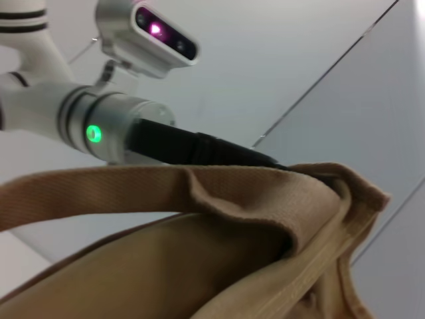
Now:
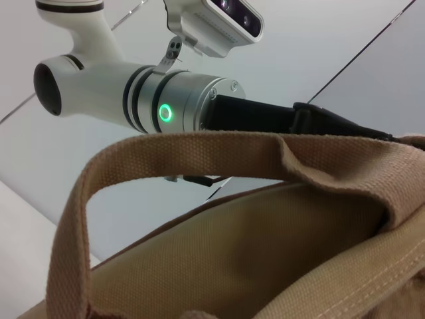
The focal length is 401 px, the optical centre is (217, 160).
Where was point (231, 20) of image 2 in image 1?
[163, 46]
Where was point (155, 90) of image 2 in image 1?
[85, 110]
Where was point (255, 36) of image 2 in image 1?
[190, 59]
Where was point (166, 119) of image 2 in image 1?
[93, 139]
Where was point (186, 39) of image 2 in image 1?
[122, 62]
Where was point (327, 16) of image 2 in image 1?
[295, 35]
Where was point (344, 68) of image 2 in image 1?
[312, 85]
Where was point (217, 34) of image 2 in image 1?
[152, 58]
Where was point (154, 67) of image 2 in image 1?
[88, 88]
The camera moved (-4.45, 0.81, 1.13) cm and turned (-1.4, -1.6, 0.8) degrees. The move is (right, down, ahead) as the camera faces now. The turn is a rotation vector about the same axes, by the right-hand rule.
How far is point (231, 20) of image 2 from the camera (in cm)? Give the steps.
In image 1: (163, 46)
Lens distortion: small
Without the rotation = (163, 46) rotated by (1.4, 1.6, -0.8) degrees = (172, 36)
Parallax in x = 172 - 231 = -59 px
Pixels from centre = 172 - 217 = -45 px
Depth = (focal length · move right - pixels from centre · move ahead) / parallax = (401 · (-4.45) - (-45) · 1.13) / (-59) = (-1784.45 - (-50.85)) / (-59) = -1733.6 / (-59) = 29.4 cm
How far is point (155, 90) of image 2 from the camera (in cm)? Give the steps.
In image 1: (85, 110)
Lens distortion: small
Without the rotation = (85, 110) rotated by (1.4, 1.6, -0.8) degrees = (96, 102)
Parallax in x = 96 - 155 = -59 px
Pixels from centre = 96 - 217 = -121 px
Depth = (focal length · move right - pixels from centre · move ahead) / parallax = (401 · (-4.45) - (-121) · 1.13) / (-59) = (-1784.45 - (-136.73)) / (-59) = -1647.72 / (-59) = 27.9 cm
